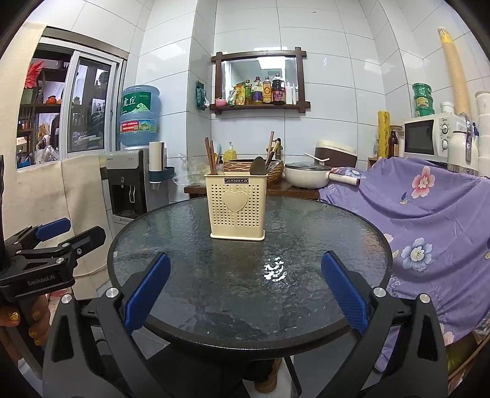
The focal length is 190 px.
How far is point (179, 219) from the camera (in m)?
0.59
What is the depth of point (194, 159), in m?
1.18
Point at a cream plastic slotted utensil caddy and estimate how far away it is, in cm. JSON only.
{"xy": [235, 194], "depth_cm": 42.3}
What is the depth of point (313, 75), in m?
1.20
